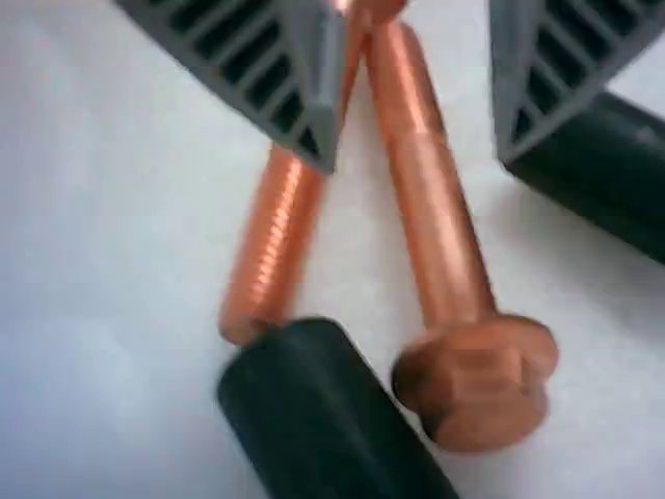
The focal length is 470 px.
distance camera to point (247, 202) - 169 millimetres
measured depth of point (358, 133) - 155 millimetres
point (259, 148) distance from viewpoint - 159 millimetres
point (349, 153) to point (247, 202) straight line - 41 millimetres
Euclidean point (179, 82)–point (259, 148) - 32 millimetres
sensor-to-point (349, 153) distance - 157 millimetres
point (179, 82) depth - 153 millimetres
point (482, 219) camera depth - 162 millimetres
